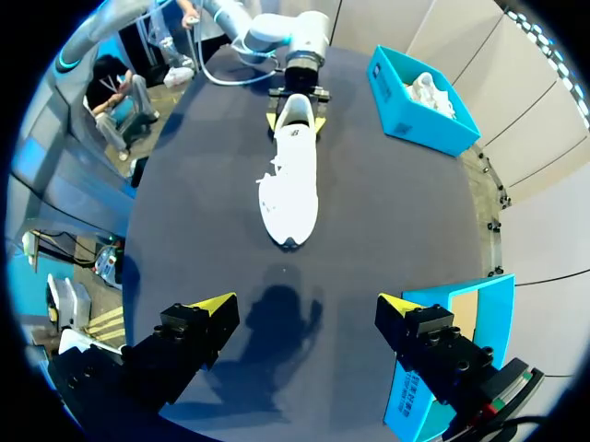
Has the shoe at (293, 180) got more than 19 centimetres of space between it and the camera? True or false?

True

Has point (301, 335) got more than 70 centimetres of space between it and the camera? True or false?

False

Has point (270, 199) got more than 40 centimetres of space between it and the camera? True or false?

False

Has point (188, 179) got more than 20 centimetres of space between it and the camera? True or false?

True

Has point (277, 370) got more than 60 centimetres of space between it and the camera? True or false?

False

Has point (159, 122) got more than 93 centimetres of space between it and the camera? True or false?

True

